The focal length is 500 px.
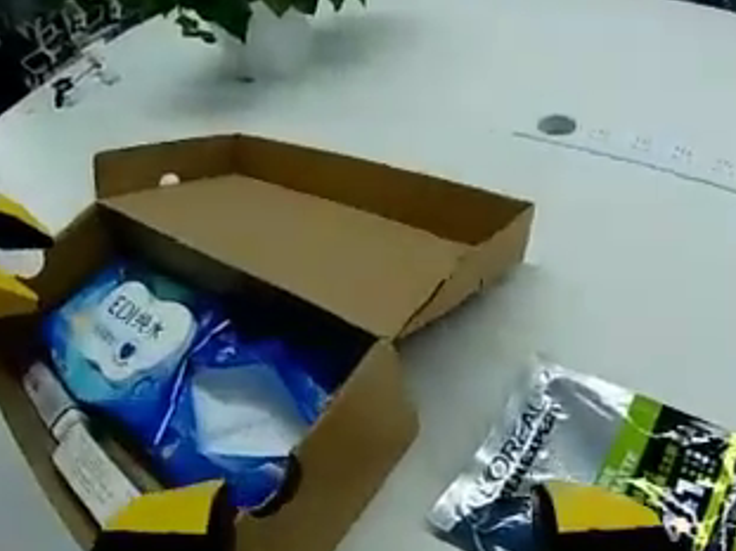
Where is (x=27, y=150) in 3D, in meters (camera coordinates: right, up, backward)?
(-0.716, 0.260, -0.844)

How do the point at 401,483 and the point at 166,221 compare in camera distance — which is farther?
the point at 166,221

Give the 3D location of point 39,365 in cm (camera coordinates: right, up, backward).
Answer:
(-25.8, -7.1, -32.5)

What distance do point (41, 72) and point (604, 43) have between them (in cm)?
540.3

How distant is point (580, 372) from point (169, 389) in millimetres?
239

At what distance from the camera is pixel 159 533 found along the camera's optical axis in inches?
3.26

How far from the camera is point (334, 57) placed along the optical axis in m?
0.70

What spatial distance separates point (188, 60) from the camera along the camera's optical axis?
3.045ft

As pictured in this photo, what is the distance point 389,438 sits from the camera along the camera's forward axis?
0.763ft

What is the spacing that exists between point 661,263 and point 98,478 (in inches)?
14.50

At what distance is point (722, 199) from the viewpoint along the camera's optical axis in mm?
330

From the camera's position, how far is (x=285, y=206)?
1.248ft

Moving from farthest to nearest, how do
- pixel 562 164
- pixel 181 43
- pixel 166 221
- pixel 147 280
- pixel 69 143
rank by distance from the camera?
pixel 181 43
pixel 69 143
pixel 562 164
pixel 147 280
pixel 166 221

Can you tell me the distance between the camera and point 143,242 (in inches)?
13.36

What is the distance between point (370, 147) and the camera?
48.8cm

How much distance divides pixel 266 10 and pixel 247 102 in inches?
5.32

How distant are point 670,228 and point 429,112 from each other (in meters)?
0.29

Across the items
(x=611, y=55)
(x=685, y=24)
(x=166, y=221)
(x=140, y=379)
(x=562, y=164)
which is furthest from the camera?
(x=685, y=24)

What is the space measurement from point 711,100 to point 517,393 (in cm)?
43.2

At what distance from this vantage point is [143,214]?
1.092 ft

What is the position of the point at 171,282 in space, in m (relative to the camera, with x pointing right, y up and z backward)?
(-0.143, -0.005, -0.343)

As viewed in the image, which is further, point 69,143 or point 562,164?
point 69,143

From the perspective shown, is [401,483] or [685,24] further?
[685,24]
